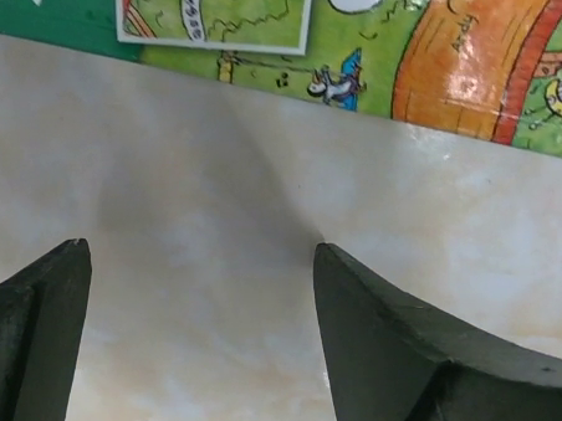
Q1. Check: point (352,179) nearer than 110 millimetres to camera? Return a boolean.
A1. false

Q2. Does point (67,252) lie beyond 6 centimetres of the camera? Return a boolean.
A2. true

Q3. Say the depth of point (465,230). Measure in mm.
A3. ~151 millimetres

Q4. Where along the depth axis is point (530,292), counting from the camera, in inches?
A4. ~6.3 inches

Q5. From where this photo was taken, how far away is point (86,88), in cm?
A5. ~13.4 centimetres

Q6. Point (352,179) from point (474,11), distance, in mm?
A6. ~54 millimetres

